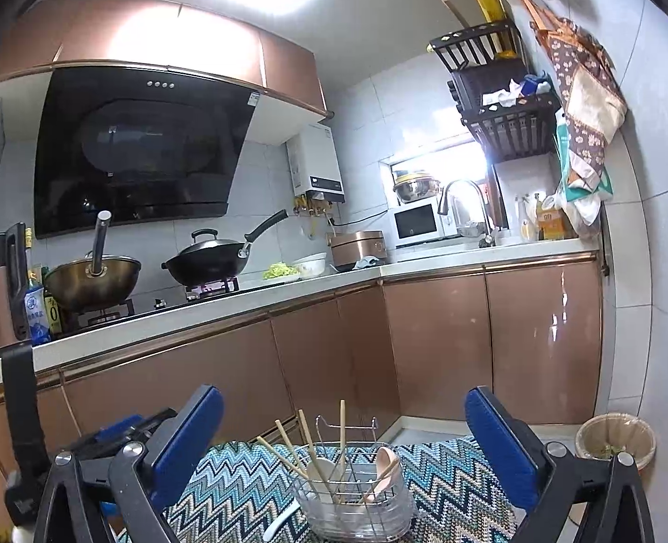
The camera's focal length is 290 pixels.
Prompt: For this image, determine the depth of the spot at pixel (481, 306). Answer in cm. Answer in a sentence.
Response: Its depth is about 98 cm.

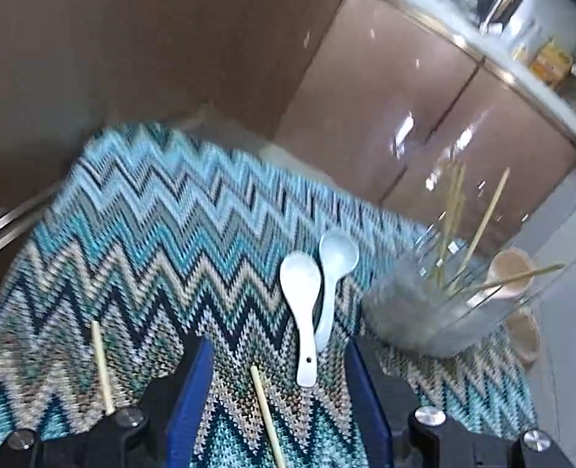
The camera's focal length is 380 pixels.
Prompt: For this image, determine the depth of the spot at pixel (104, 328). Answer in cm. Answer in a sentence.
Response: Its depth is about 26 cm.

